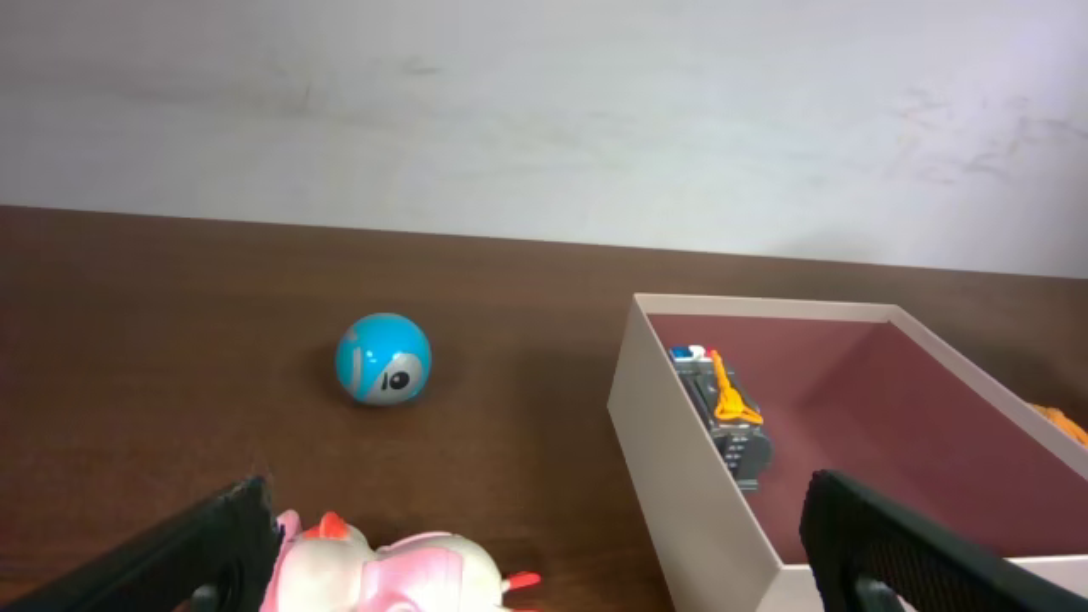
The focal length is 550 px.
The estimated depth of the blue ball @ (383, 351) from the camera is 33.2 cm.
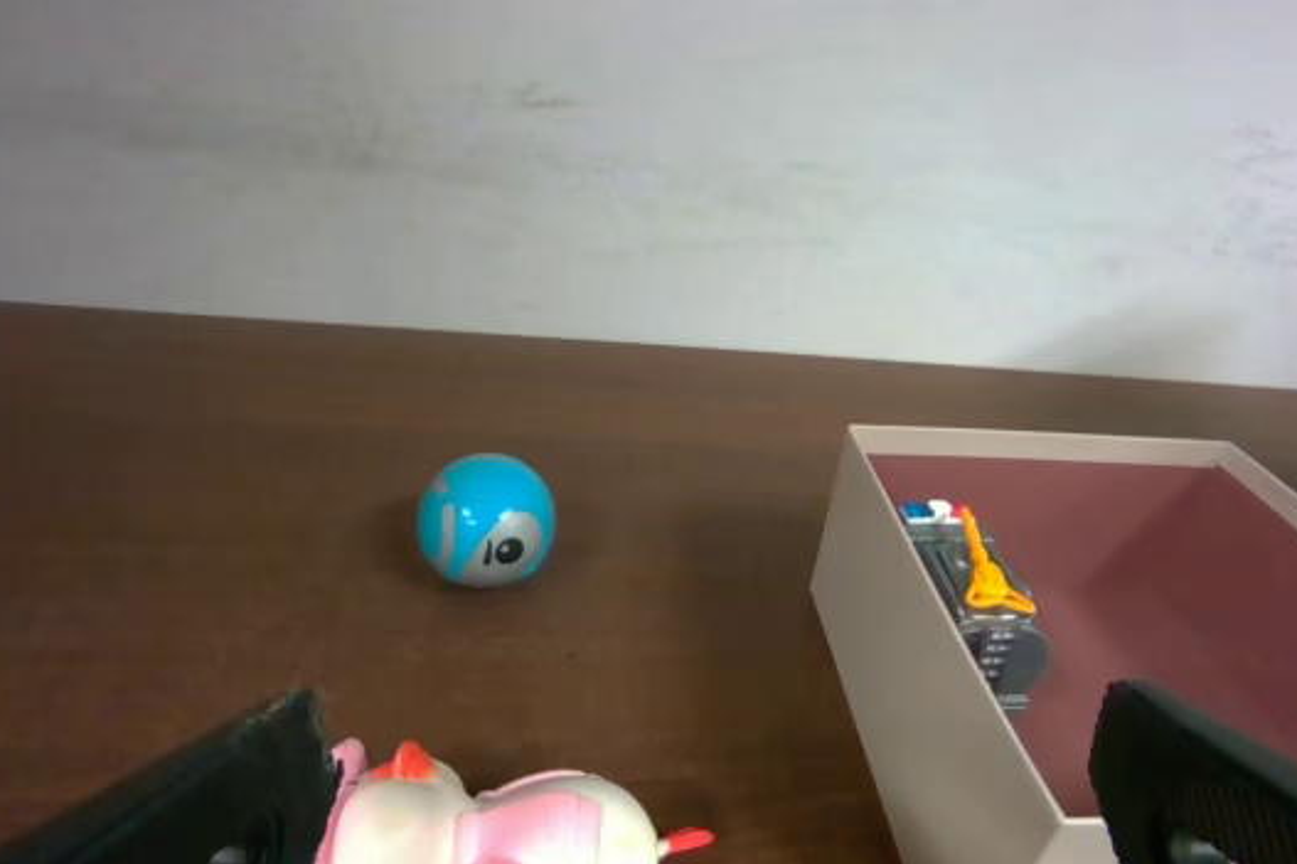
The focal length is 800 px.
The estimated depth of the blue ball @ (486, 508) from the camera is 33.2 cm.
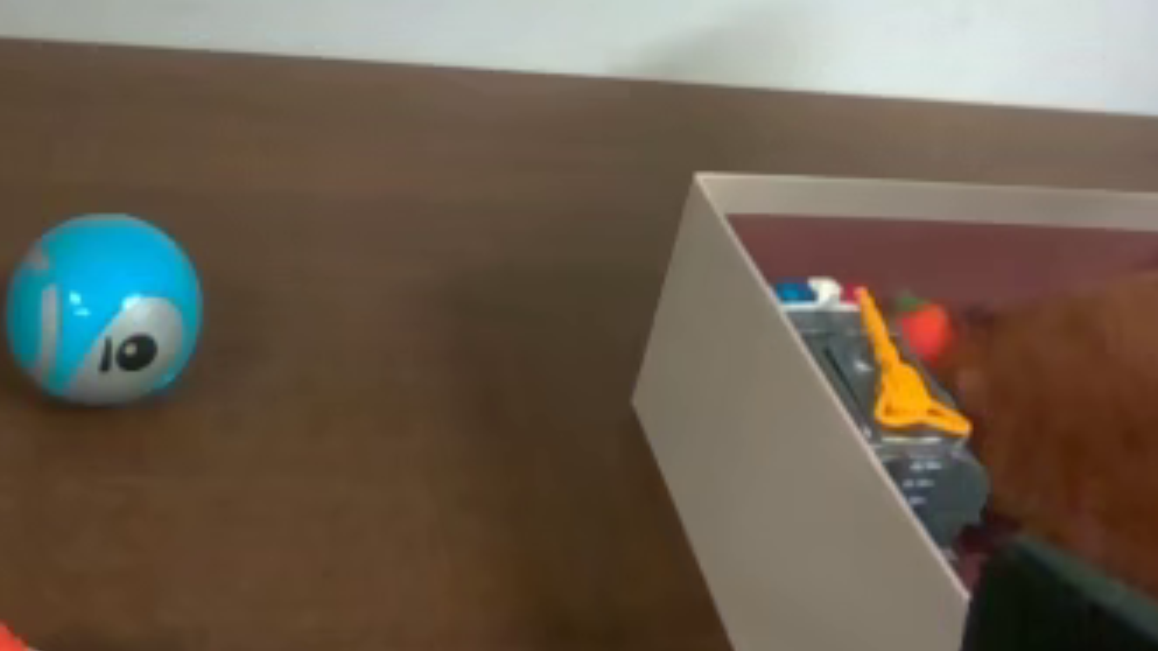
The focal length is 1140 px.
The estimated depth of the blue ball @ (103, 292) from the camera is 33.2 cm.
